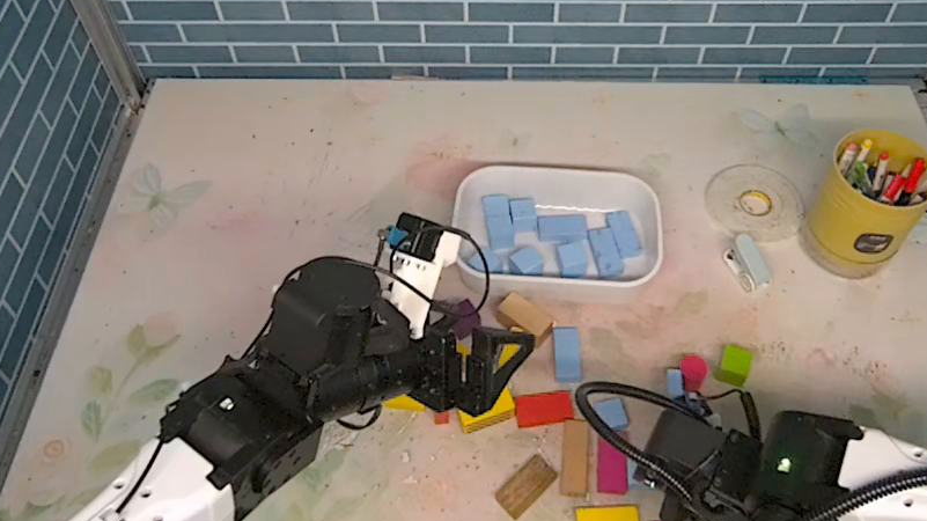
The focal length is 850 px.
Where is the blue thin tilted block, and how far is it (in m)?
(608, 261), 1.034 m
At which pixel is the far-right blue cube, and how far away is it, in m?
(574, 258), 1.029 m
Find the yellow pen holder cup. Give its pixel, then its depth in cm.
(877, 186), 99.9 cm
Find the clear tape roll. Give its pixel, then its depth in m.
(760, 203), 1.100 m
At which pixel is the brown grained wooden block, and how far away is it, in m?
(524, 486), 0.857 m
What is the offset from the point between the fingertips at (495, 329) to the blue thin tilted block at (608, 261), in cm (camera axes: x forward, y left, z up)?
28.2, -13.3, 2.7
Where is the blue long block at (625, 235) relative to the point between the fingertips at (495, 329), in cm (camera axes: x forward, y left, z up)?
30.6, -15.7, 5.6
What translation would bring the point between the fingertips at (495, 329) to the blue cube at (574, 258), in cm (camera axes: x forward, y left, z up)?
27.7, -9.1, 3.0
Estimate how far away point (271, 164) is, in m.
1.141
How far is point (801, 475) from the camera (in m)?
0.564
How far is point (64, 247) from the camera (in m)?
1.102
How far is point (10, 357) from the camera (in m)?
0.975
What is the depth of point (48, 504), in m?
0.860
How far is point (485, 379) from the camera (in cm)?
65.3
